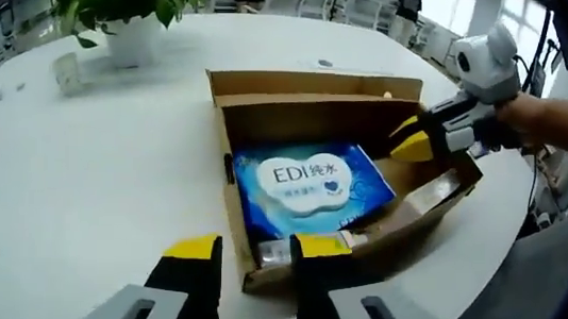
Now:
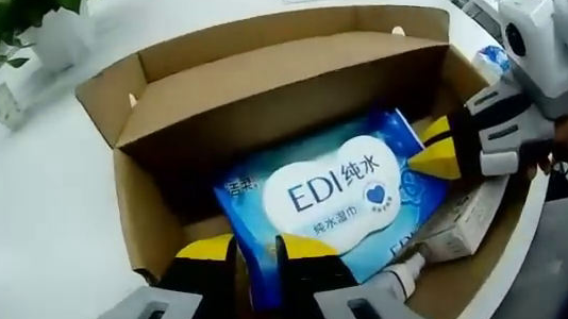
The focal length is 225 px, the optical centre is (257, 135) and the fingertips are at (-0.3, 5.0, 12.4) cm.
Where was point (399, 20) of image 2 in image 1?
[390, 87]
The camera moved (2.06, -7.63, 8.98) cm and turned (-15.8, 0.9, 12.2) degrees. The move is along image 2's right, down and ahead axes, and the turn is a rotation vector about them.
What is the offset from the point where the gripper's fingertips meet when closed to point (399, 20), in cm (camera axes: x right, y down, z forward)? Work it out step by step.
In image 1: (390, 87)
Lens distortion: too large to triangulate
Depth ≈ 20.3 cm
Right of the camera ≈ 16.9 cm
Down from the camera ≈ -13.7 cm
Offset = (right, down, depth) − fingertips = (16.9, -13.7, 20.3) − (-0.3, 5.0, 12.4) = (17.2, -18.7, 7.9) cm
Between the fingers? no
